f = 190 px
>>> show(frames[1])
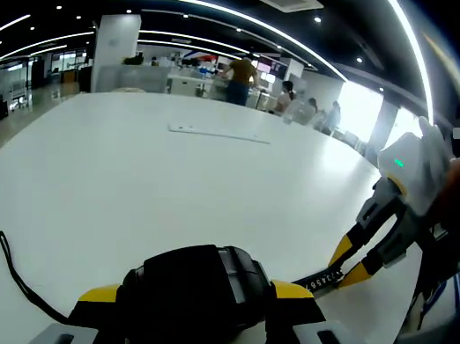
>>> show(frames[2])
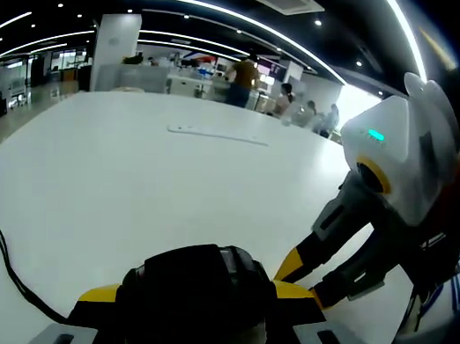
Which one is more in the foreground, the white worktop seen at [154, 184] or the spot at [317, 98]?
white worktop seen at [154, 184]
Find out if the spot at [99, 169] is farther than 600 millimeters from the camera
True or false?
False.
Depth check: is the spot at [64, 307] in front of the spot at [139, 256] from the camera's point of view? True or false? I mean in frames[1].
True.
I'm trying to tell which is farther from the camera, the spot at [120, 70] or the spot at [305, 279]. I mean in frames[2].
spot at [120, 70]
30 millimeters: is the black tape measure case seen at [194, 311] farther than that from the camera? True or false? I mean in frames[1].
True.
